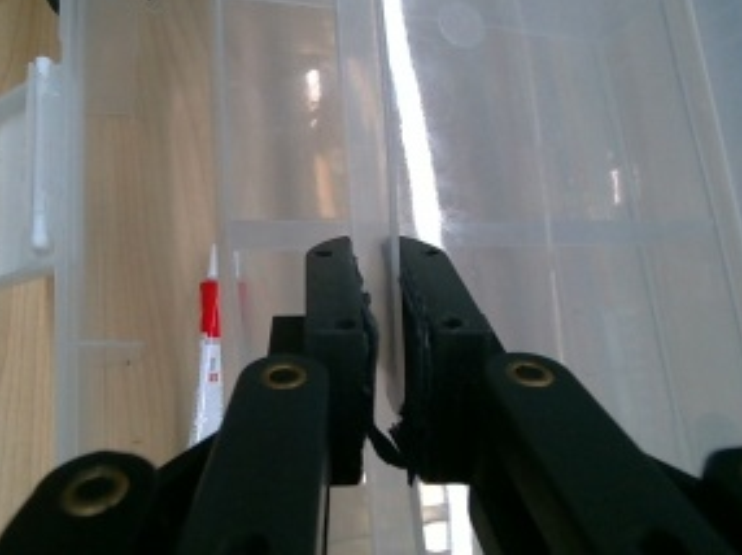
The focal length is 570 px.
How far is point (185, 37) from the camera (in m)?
0.300
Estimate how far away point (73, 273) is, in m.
0.167
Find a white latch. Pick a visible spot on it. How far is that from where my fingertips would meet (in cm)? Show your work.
Where the fingertips would meet: pixel (367, 276), depth ≈ 11.2 cm
White latch: pixel (9, 255), depth ≈ 18.5 cm
Ahead = object depth - fingertip depth = 18.5 - 11.2 = 7.3 cm
Right of the fingertips ≈ -11.2 cm
Down from the fingertips ≈ -0.3 cm
Total distance = √(ahead² + right² + down²) = √(7.3² + (-11.2)² + (-0.3)²) = 13.4 cm
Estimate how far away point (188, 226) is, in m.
0.276
